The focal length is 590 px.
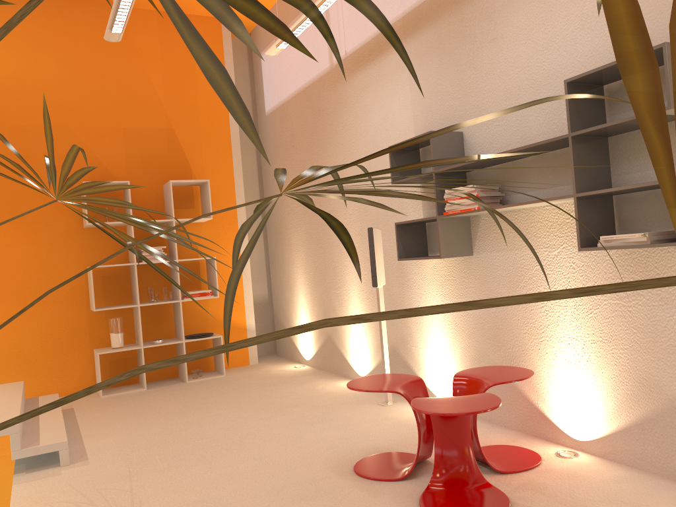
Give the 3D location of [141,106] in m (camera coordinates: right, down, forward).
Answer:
(-2.03, -1.52, 6.04)

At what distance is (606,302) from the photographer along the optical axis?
9.40ft

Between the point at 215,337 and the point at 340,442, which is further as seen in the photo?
the point at 215,337

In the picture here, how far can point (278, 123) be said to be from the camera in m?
6.39

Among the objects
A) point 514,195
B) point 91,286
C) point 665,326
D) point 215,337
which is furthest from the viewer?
point 215,337

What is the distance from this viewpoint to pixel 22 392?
4392 mm

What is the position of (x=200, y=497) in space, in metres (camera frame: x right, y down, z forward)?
(-0.68, 1.20, 2.88)

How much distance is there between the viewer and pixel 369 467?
306cm

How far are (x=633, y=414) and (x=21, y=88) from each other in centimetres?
569

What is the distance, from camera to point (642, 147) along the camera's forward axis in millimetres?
2640

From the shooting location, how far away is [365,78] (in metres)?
4.71

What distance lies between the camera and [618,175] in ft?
9.04

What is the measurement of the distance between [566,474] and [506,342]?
2.92ft

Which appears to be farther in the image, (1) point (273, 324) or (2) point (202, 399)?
(1) point (273, 324)

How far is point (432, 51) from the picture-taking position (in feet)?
12.9

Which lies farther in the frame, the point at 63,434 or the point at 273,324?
the point at 273,324

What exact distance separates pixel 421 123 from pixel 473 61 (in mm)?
630

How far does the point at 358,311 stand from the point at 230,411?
1369 mm

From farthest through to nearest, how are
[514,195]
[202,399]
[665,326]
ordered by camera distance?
[202,399]
[514,195]
[665,326]

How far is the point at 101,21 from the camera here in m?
5.89

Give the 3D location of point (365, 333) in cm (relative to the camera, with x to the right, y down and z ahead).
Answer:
(23, 69, 501)

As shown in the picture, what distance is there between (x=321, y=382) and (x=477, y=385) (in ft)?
8.25

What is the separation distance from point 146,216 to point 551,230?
4.25 metres
